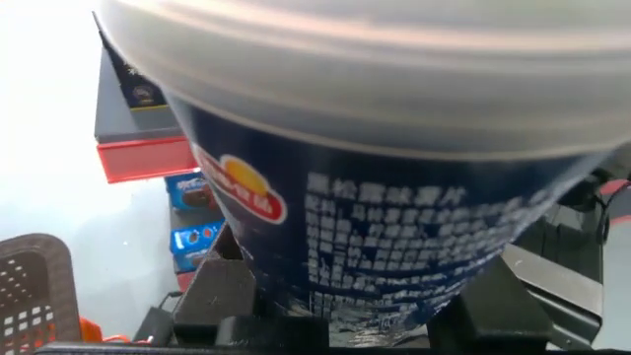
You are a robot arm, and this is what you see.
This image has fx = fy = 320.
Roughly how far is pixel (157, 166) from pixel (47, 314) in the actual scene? ~18.9 cm
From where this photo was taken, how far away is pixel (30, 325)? Close to 31.4 cm.
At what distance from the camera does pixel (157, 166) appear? It's 31.5 cm away.
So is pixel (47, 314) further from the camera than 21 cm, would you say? Yes.
